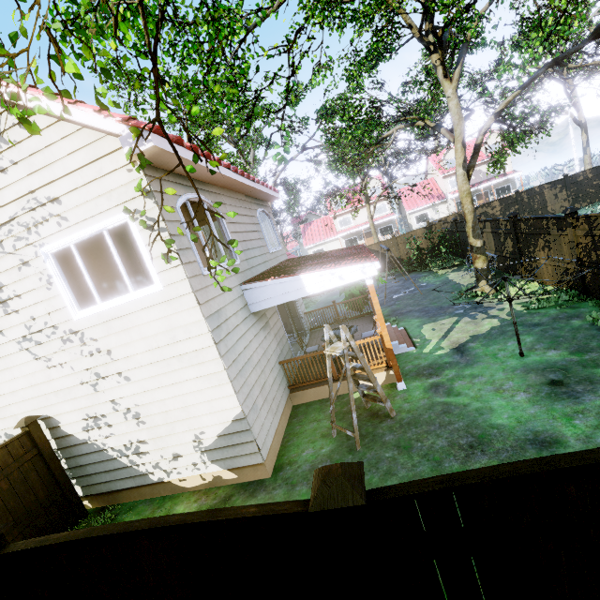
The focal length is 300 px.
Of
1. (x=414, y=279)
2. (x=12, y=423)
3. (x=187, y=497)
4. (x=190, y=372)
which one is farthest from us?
(x=414, y=279)

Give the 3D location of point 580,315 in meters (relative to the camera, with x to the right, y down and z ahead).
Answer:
(7.18, 0.40, 7.67)

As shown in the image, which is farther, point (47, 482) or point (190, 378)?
point (47, 482)

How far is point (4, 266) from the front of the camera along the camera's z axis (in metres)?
5.61

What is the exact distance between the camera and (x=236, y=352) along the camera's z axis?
19.6 feet

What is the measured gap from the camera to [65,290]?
18.2ft

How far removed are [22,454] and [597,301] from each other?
1392 cm

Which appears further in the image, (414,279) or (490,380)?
(414,279)

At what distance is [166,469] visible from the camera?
20.2 feet

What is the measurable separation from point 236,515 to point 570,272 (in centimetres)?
1103

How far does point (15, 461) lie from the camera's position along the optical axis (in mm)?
5723

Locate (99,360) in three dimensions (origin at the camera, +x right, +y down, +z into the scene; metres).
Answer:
(-3.86, 1.17, 5.79)

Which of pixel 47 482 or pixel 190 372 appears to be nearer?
pixel 190 372

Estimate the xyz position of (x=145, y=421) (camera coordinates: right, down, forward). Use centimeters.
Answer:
(-307, 241, 596)

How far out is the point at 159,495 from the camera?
6402mm

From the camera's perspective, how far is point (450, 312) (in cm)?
1072

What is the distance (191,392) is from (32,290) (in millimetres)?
3571

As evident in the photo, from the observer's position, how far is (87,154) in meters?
4.86

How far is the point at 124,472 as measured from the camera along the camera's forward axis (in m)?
6.38

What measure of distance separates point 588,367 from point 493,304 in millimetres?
4628

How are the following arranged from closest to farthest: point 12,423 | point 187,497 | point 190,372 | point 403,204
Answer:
point 190,372 < point 187,497 < point 12,423 < point 403,204

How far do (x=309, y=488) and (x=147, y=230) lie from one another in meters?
5.24

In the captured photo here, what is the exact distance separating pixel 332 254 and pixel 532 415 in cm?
683
